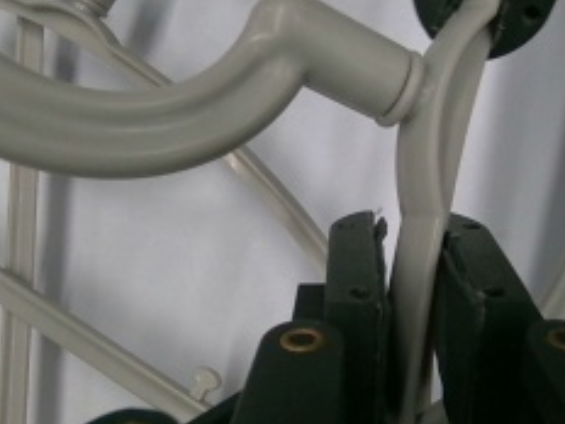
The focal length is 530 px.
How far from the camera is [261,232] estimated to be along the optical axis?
0.669ft

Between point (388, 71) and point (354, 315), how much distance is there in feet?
0.12

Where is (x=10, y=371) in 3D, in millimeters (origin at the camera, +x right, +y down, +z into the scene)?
(-101, 60, 211)

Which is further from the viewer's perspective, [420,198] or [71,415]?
[71,415]

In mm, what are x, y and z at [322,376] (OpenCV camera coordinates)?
(5, 20, 63)

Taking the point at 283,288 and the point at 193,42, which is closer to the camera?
the point at 283,288

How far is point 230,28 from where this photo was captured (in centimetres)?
22.6

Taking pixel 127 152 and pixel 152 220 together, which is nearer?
pixel 127 152

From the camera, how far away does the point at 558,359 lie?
62 mm

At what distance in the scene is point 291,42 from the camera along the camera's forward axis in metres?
0.08

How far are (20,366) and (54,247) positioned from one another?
0.05 meters

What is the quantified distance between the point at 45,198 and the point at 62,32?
0.215ft

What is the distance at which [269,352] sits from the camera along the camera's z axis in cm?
6.9

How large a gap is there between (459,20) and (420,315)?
0.05 m

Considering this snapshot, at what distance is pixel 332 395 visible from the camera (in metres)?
0.06

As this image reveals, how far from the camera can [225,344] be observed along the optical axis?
0.649 feet

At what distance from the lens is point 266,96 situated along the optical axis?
0.258 feet

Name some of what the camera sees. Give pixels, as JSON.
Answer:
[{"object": "thin grey hanger bar", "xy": [427, 179]}]
